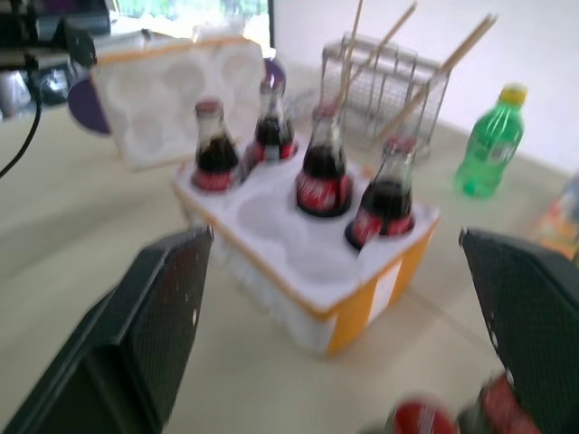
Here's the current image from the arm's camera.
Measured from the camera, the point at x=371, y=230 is 13.0 in away.
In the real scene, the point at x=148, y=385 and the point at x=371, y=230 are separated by 11.4 in, point to point.
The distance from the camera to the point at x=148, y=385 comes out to 2.5 in.
